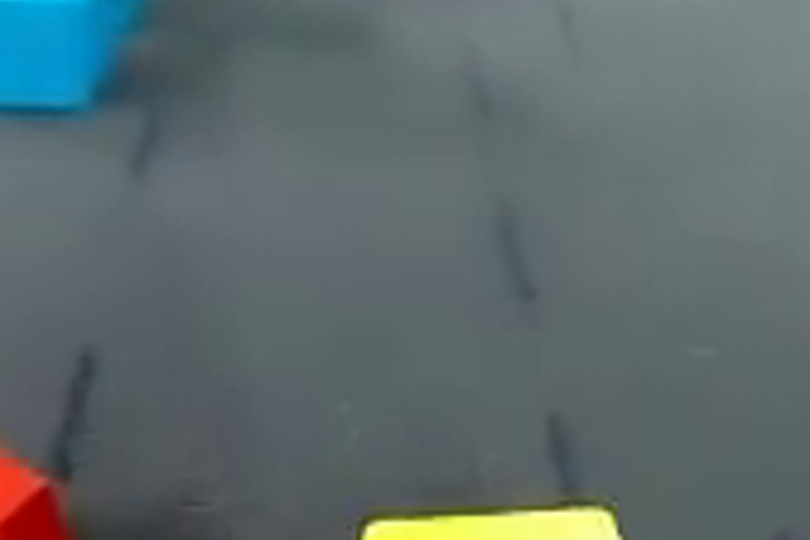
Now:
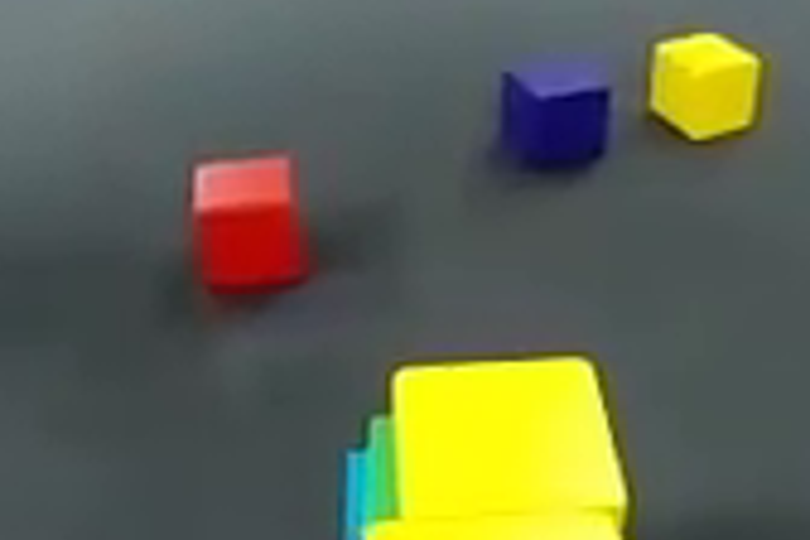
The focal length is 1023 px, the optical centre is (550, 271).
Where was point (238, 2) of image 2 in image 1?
out of view
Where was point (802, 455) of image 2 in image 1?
out of view
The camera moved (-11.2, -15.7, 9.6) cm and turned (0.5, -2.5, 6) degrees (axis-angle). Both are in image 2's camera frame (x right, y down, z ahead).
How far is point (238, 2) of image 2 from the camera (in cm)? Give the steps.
Match in image 1: out of view, so can't triangulate
Depth ≈ 49.8 cm
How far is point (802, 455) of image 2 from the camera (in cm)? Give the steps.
Match in image 1: out of view, so can't triangulate
Depth ≈ 26.1 cm
